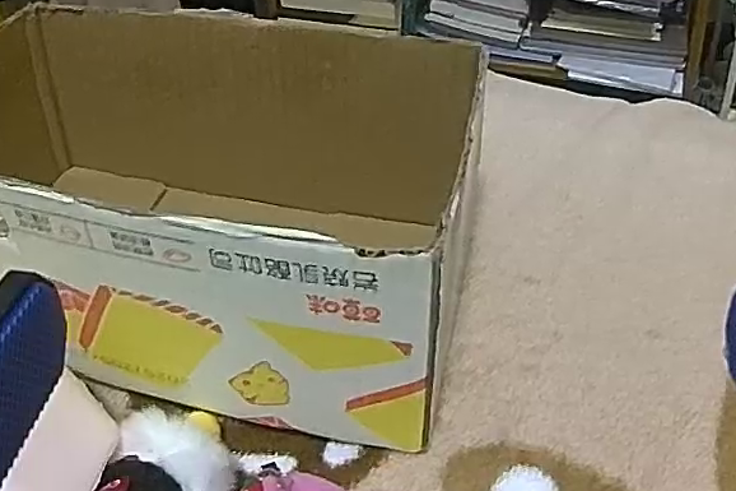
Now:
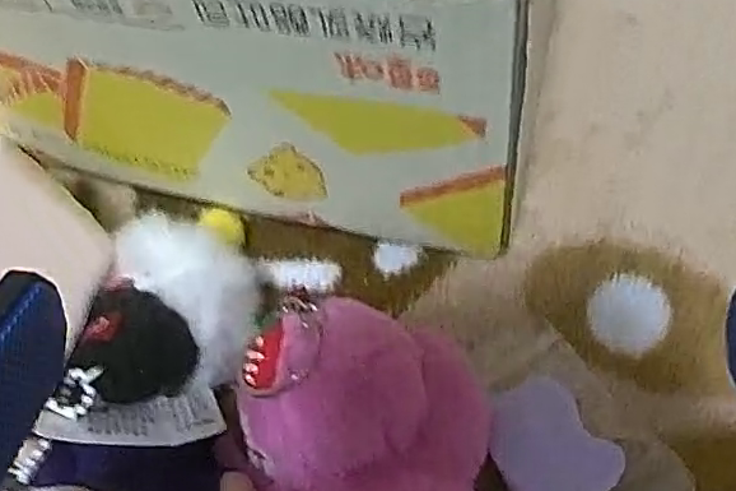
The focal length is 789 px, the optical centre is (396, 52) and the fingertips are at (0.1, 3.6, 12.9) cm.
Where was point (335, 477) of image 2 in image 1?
out of view
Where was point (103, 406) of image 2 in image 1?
out of view
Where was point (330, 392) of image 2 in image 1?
out of view
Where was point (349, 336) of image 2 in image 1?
out of view
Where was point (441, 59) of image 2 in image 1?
[381, 300]
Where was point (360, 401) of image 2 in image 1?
out of view
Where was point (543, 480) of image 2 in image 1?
out of view
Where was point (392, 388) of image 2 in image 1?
out of view
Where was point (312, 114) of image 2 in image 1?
[285, 339]
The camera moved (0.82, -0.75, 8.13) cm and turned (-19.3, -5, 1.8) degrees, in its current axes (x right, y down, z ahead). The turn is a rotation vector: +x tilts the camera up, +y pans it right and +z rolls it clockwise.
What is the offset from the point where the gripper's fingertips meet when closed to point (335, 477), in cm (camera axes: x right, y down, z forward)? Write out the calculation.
In image 1: out of view, so can't triangulate
Depth ~ 16.5 cm
Right of the camera ~ -1.4 cm
Down from the camera ~ 9.9 cm
From the fingertips = (right, down, depth) - fingertips = (-1.4, 9.9, 16.5) - (0.1, 3.6, 12.9) = (-1.5, 6.3, 3.6) cm
Between the fingers? no
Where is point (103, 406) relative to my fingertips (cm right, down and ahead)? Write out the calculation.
In image 1: out of view, so can't triangulate
Depth ~ 19.0 cm
Right of the camera ~ -8.0 cm
Down from the camera ~ 9.7 cm
From the fingertips = (right, down, depth) - fingertips = (-8.0, 9.7, 19.0) - (0.1, 3.6, 12.9) = (-8.1, 6.1, 6.1) cm
Between the fingers? no
